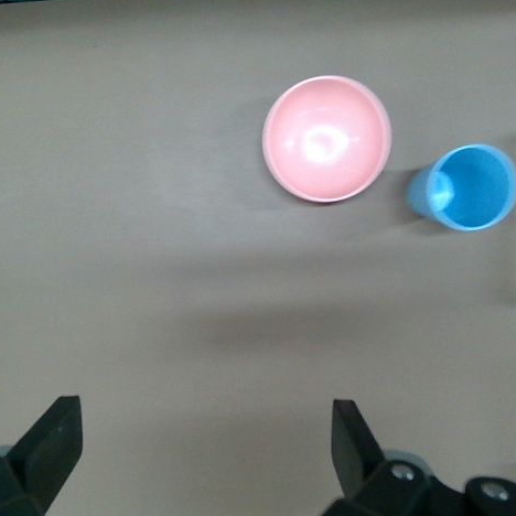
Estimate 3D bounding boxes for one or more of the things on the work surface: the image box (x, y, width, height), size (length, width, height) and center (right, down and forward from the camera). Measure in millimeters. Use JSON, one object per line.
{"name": "pink bowl", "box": [262, 76, 129, 126], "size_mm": [136, 134, 50], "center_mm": [76, -134, 498]}

